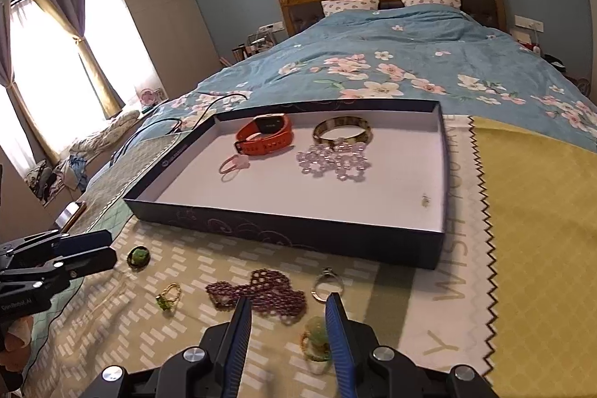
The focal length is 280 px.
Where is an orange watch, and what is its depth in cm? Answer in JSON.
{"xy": [268, 125], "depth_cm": 31.2}
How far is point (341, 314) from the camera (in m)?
0.103
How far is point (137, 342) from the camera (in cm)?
16.8
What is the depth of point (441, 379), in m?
0.069
